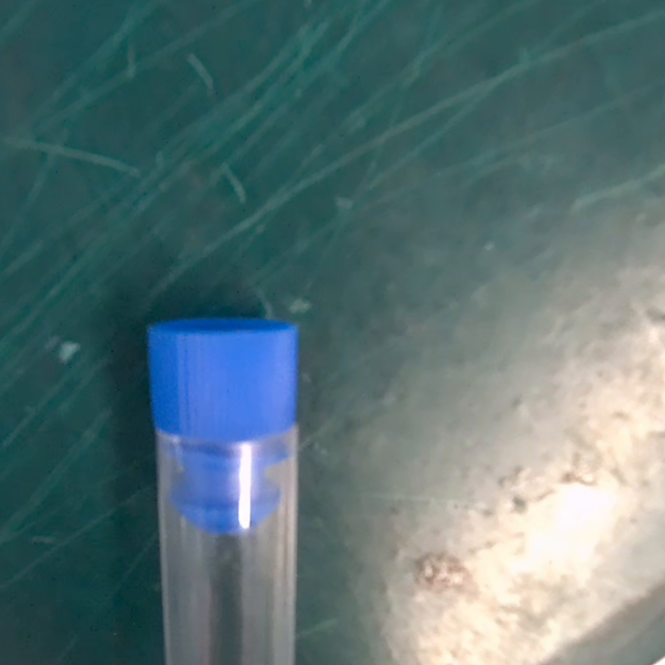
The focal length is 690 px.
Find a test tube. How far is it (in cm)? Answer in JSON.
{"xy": [221, 364], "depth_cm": 7.1}
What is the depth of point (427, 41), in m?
0.071
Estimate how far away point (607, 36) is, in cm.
7.1
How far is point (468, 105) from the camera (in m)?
0.073
